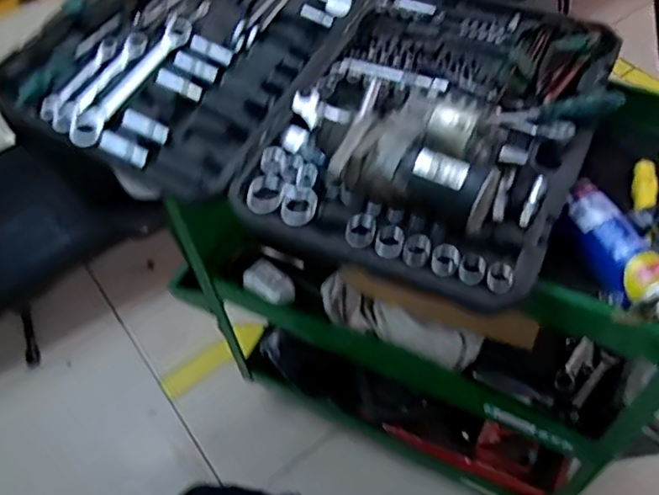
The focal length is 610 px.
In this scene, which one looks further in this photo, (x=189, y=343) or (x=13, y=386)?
(x=189, y=343)

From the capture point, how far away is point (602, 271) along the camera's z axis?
2.254 ft

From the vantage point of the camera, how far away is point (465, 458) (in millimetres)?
1218

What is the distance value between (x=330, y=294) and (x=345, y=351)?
0.11m

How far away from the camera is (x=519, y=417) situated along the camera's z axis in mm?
923

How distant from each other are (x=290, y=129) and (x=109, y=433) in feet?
3.75

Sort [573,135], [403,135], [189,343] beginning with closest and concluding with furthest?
[403,135]
[573,135]
[189,343]

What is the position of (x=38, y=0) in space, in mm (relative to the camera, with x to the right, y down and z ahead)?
(-1033, -875, 2169)

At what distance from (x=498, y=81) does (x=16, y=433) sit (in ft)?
4.48

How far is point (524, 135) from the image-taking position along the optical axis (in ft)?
2.35

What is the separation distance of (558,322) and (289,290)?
1.605 feet

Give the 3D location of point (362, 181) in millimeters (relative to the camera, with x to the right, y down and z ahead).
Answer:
(35, -69, 643)

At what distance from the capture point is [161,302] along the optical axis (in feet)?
5.65

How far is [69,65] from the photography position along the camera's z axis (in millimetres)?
789

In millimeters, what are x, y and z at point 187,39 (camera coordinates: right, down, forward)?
(-193, -282, 828)

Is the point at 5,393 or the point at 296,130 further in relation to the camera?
the point at 5,393

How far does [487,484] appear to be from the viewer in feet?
3.96

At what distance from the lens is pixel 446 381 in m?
0.97

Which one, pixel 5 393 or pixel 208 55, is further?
pixel 5 393

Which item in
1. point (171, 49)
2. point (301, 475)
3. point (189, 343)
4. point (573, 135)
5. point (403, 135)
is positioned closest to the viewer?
point (403, 135)

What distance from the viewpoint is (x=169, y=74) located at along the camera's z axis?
2.617ft

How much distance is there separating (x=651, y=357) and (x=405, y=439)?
69.6cm

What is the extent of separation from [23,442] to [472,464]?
1.06 metres
